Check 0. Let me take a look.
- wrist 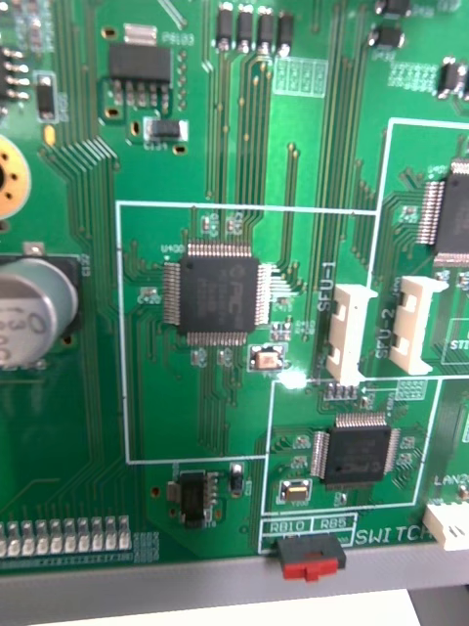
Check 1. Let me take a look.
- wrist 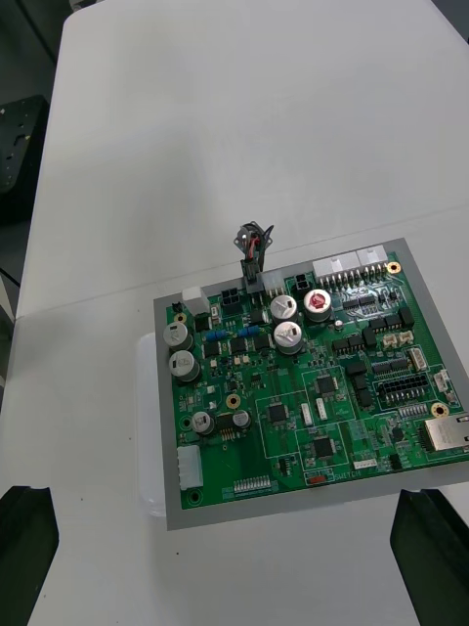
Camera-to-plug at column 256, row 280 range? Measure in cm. The camera is 27.4 centimetres from the plug at column 256, row 280.
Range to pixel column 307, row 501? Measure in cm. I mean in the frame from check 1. 21.8 centimetres.
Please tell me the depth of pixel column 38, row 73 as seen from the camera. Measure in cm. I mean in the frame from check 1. That's 240.2 centimetres.
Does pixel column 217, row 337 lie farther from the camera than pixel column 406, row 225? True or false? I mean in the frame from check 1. false
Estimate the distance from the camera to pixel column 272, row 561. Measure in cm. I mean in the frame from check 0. Its depth is about 6.5 centimetres.
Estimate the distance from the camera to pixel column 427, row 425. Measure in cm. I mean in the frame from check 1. Its depth is about 21.0 centimetres.
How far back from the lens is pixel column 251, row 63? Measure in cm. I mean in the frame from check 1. 67.6 centimetres from the camera.
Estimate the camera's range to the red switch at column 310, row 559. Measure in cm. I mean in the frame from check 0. Estimated at 5.9 centimetres.
